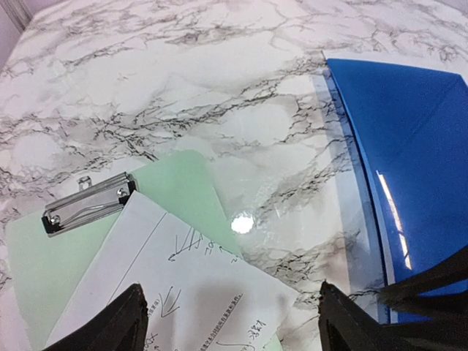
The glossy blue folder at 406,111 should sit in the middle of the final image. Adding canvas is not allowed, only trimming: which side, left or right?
Left.
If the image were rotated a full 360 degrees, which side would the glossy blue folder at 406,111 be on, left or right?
Right.
